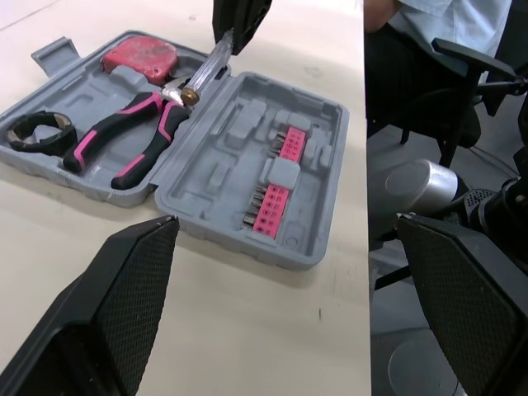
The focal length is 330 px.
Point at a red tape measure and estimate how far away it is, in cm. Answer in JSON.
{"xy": [140, 62], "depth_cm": 30.3}
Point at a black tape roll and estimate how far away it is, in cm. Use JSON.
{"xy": [37, 132], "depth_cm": 23.4}
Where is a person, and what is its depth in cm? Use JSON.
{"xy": [436, 34], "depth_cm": 85.1}
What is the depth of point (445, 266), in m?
0.076
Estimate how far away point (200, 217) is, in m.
0.212
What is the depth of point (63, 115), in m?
0.241
